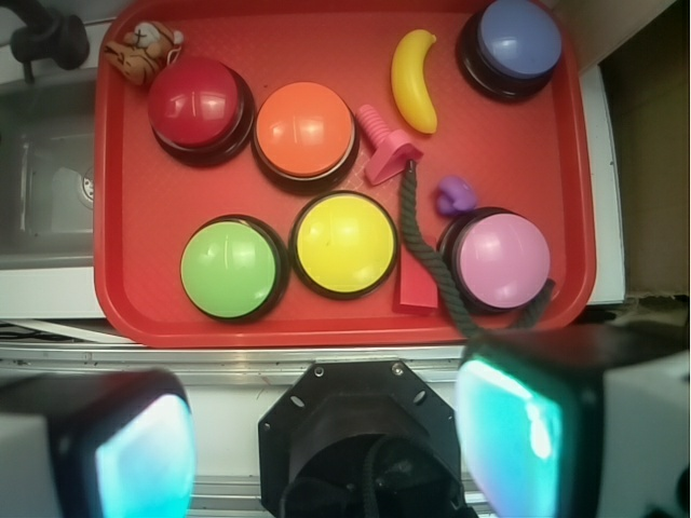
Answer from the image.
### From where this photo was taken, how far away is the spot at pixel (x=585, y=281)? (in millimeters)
280

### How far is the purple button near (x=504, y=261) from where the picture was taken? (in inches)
10.3

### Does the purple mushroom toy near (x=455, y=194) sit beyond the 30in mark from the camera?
no

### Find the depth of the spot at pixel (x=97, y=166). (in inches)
11.3

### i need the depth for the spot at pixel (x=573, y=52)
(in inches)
11.3

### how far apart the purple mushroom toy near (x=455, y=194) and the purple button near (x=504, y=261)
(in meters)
0.062

